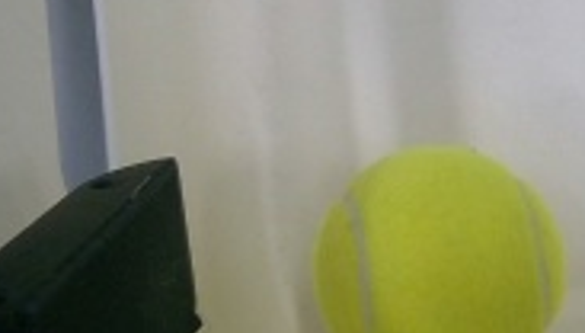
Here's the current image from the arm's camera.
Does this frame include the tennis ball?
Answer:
Yes.
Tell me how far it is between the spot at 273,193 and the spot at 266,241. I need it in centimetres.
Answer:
Close to 1.6 centimetres.
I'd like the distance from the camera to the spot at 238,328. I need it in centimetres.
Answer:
22.6 centimetres from the camera.
